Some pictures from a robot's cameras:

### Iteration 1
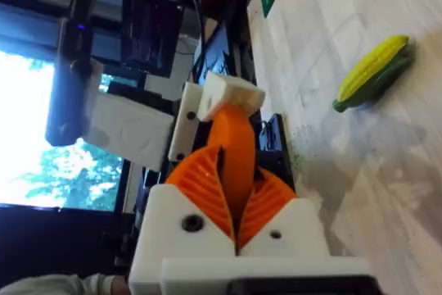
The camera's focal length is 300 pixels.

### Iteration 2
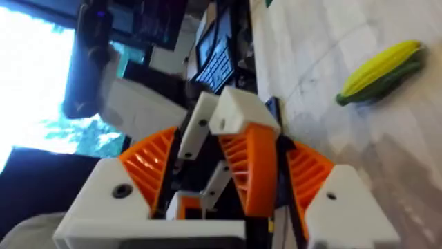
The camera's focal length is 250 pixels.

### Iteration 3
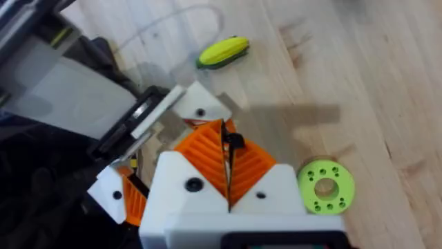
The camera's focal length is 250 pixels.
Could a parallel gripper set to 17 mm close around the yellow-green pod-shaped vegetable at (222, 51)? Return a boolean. false
